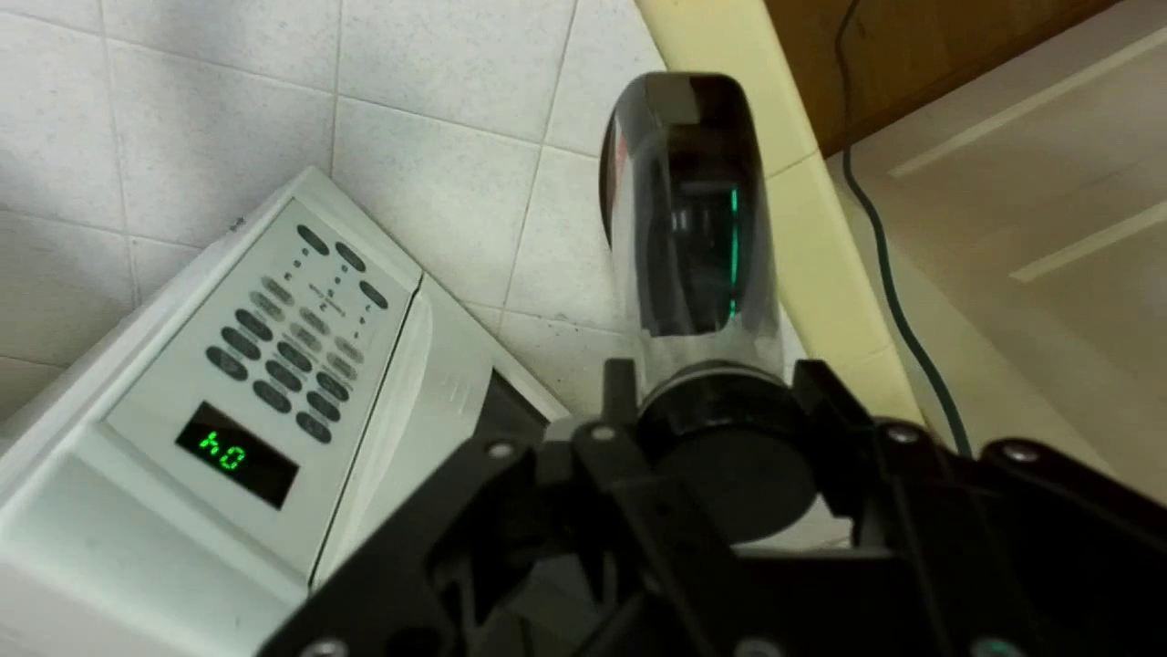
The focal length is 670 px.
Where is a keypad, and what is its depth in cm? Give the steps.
Pixel: (232, 336)
Endpoints: (222, 329), (258, 356)
Span in pixels = sqrt((258 - 222)^2 + (356 - 329)^2) = 45 px
Real span ≈ 1.5 cm
Distance = focal length * real span / span in pixels = 670 * 1.5 / 45 = 22.3 cm
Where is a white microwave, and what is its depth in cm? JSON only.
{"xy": [257, 416], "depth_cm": 22.3}
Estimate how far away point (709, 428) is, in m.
0.13
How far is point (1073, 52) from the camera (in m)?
1.13
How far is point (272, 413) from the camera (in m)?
0.23
